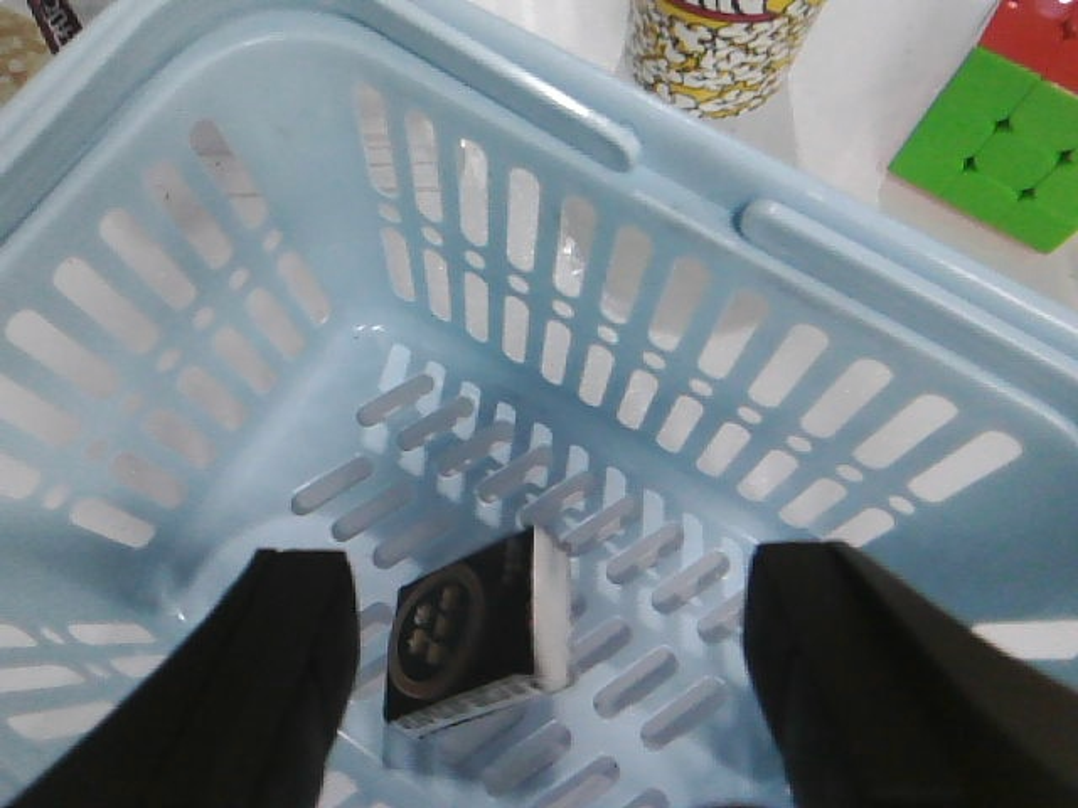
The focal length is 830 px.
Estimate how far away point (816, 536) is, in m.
0.335
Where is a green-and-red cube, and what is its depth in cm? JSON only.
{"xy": [994, 118], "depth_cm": 36.3}
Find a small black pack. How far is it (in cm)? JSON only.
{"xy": [467, 632], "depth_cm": 27.4}
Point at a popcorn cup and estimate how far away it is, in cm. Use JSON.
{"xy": [725, 41], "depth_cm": 38.0}
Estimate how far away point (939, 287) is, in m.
0.201
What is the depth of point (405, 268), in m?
0.344
